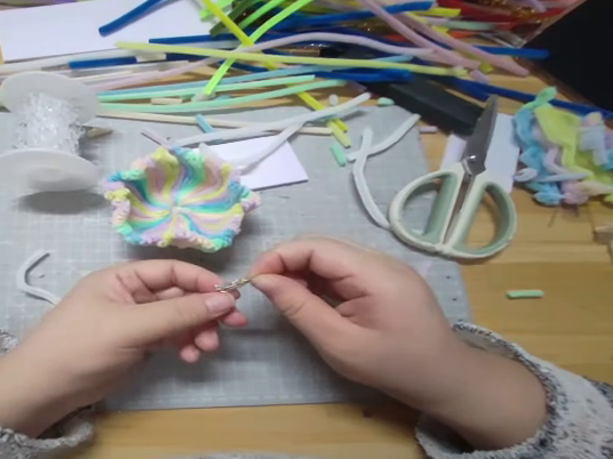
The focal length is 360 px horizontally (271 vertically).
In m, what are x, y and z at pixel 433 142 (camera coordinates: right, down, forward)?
(0.094, -0.092, 0.365)

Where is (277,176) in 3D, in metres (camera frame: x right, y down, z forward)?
(-0.023, -0.053, 0.294)

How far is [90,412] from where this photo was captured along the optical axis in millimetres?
178

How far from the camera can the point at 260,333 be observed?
24.4 centimetres

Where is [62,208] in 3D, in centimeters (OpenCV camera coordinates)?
(-17.2, -2.4, 22.7)

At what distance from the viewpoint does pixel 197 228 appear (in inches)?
9.82

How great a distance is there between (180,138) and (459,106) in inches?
8.70

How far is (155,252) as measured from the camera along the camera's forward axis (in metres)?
0.240

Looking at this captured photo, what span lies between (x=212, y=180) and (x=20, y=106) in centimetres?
14.5

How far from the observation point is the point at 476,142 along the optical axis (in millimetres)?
342

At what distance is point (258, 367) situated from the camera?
234 millimetres

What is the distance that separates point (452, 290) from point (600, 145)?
17.9 cm

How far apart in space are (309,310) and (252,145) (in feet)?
0.600

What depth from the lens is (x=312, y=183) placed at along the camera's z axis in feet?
1.002

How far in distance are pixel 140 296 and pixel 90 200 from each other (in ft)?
0.394

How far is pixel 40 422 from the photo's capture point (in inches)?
5.24

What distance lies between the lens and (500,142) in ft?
1.247

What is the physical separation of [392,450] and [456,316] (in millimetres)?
124
